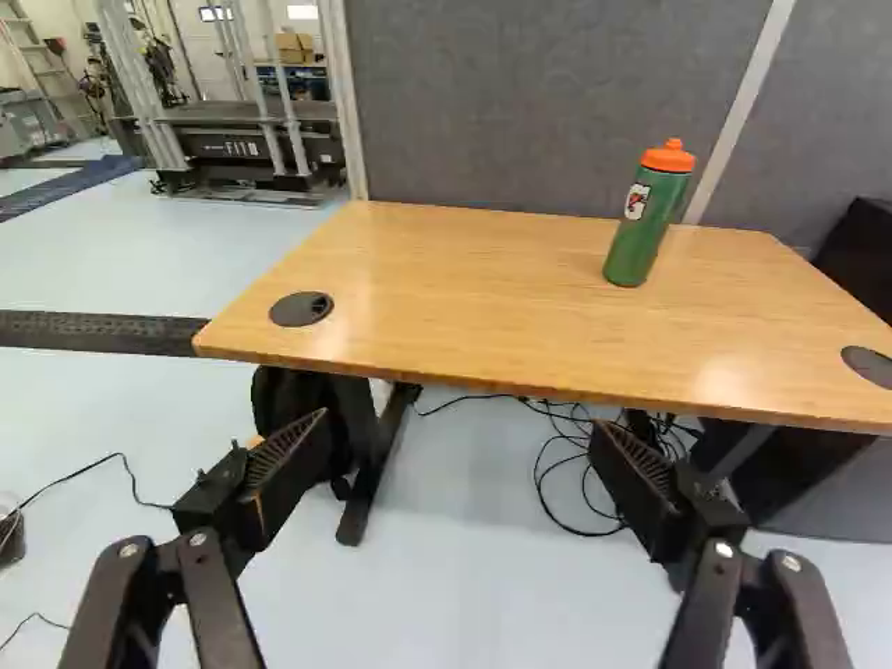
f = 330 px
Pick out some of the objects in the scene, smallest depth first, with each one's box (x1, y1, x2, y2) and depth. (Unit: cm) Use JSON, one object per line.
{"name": "green water bottle", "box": [603, 138, 695, 287], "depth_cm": 45.9}
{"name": "gray partition panel", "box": [347, 0, 769, 216], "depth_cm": 72.7}
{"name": "black backpack", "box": [251, 365, 357, 500], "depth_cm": 84.0}

